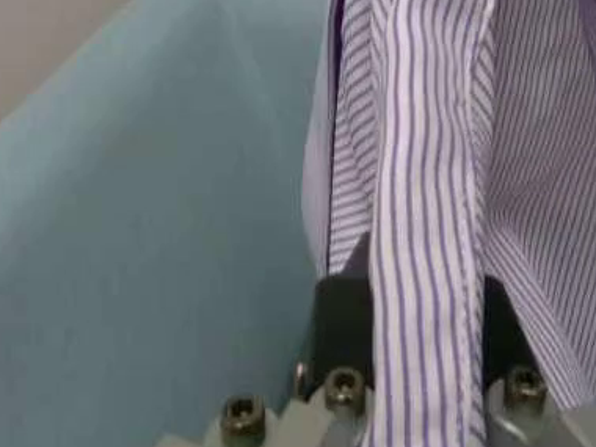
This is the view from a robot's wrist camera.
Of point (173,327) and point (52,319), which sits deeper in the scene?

point (173,327)

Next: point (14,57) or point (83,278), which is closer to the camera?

point (83,278)

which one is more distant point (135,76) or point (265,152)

point (265,152)

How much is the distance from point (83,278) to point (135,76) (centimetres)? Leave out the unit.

16.9

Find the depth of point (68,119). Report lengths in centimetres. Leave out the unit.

50.4

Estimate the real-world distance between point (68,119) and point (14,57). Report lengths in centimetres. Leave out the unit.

12.0

